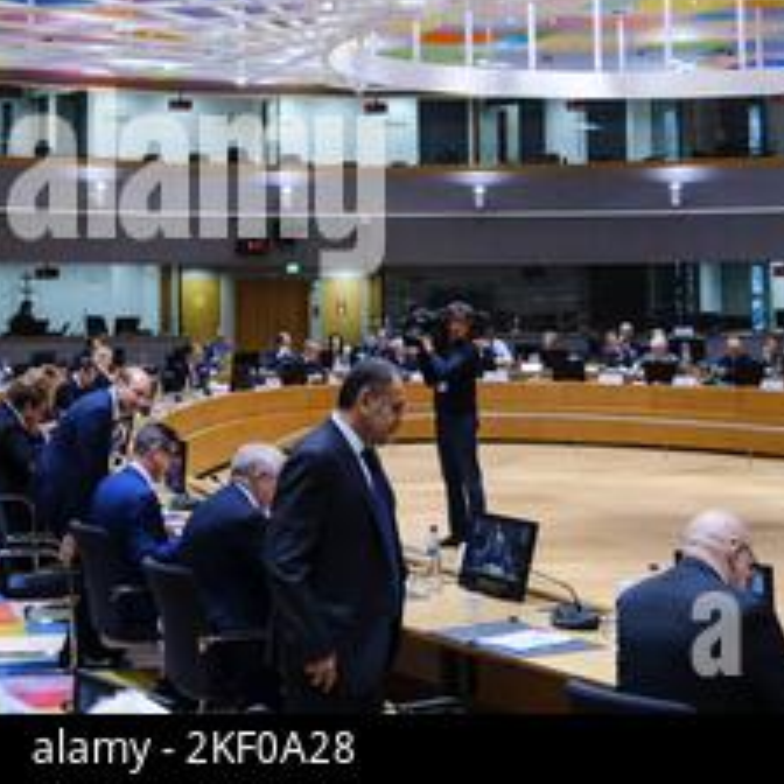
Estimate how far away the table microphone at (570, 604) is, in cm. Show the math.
Opposite edges: (537, 574), (599, 628)
True size across the line of sight ≈ 31.2 cm
Size in pixels = sqrt((599 - 537)^2 + (628 - 574)^2) = 82 px
Focal length ≈ 1480 px
Depth = focal length * true size / size in pixels = 1480 * 31.2 / 82 = 563.1 cm
